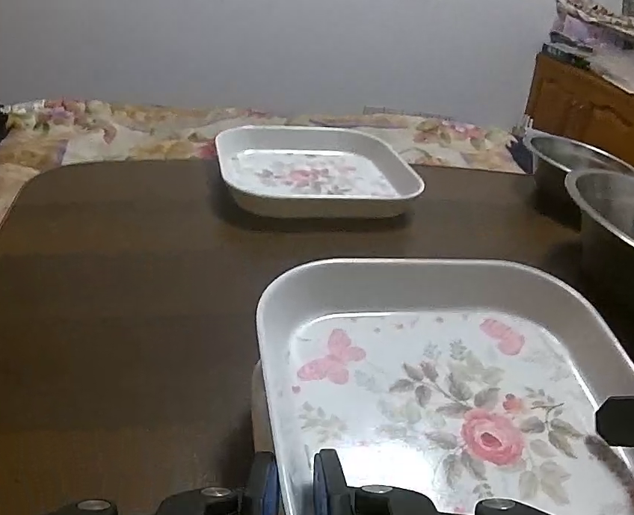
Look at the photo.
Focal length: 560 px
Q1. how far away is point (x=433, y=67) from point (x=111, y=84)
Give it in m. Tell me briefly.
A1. Approximately 1.30 metres.

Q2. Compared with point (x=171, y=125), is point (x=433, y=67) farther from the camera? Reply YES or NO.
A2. YES.

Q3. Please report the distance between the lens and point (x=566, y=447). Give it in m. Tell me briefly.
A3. That's 0.19 metres.

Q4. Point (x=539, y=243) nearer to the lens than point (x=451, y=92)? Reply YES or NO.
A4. YES.

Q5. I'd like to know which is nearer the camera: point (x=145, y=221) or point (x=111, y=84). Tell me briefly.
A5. The closer one is point (x=145, y=221).

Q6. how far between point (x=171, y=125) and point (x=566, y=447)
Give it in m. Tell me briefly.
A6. Estimated: 1.31 metres.

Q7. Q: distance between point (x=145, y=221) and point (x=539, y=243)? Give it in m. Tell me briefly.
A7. Somewhere around 0.28 metres.

